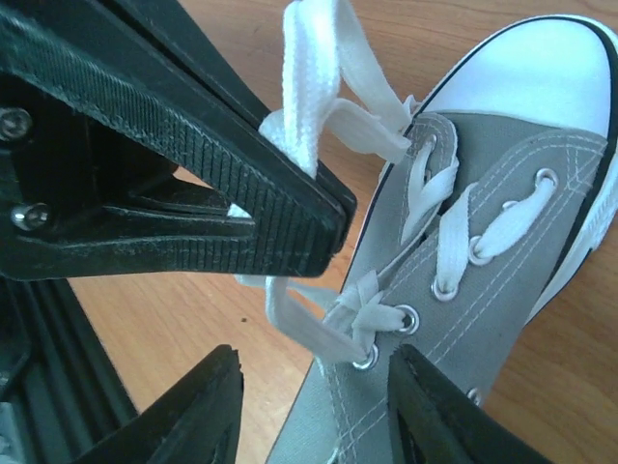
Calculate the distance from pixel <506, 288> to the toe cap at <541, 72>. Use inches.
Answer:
3 inches
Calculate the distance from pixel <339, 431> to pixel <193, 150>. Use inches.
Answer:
4 inches
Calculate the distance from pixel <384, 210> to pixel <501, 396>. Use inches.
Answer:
3 inches
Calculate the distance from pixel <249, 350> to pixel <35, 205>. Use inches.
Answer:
6 inches
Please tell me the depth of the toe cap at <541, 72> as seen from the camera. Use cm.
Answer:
14 centimetres
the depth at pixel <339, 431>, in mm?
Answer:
116 millimetres
